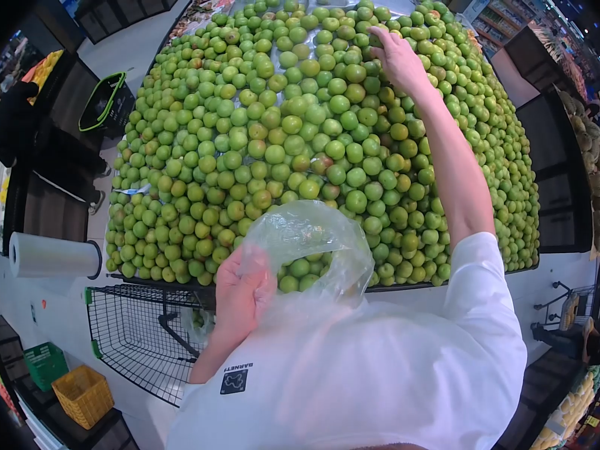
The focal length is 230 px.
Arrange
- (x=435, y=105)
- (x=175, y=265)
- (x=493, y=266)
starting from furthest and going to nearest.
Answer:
1. (x=175, y=265)
2. (x=435, y=105)
3. (x=493, y=266)

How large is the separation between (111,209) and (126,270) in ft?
0.57

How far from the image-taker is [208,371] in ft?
0.97

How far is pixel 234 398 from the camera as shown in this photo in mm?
185

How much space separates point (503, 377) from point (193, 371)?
1.486 ft

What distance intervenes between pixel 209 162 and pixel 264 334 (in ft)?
1.15

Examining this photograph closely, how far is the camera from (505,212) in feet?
1.48

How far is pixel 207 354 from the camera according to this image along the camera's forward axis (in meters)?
0.30

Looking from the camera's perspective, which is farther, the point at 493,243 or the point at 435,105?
the point at 435,105

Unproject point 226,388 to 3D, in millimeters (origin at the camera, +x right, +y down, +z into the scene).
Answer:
(-85, 183, 202)

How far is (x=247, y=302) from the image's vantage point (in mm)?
251

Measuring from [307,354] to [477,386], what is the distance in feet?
0.61

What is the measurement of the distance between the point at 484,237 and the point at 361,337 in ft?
0.68

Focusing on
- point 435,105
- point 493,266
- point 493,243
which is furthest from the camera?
point 435,105

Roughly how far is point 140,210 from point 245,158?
28.6 centimetres

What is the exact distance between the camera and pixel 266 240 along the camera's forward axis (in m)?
0.24

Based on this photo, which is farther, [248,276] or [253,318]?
[253,318]

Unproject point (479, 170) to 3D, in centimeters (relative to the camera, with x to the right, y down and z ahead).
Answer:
(26.1, -8.3, 25.6)

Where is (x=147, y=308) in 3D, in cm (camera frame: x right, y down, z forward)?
(-81.1, 43.3, 96.3)

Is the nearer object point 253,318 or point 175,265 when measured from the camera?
point 253,318

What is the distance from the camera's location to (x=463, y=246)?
9.59 inches

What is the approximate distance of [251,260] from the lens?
0.25 m

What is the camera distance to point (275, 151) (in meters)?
0.42
